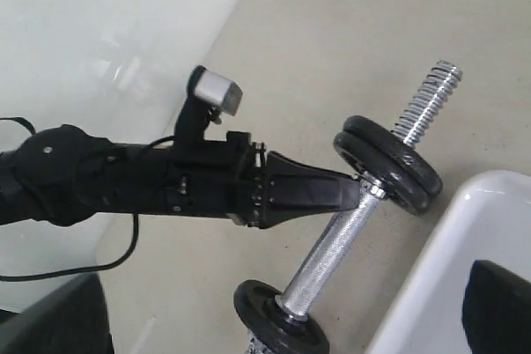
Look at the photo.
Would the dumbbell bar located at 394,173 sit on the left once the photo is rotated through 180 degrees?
Yes.
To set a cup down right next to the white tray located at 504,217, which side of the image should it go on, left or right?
Right.
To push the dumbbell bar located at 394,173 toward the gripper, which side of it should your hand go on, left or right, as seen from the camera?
Right.
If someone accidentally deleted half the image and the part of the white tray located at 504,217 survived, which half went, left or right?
Left.
